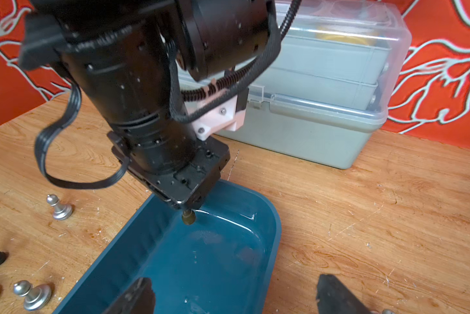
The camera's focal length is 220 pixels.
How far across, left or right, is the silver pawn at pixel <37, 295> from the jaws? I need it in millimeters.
Estimate: 225 mm to the left.
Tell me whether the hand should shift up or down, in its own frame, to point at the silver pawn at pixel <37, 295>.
Shift down.
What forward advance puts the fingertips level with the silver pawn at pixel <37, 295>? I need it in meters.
Close to 0.094 m.
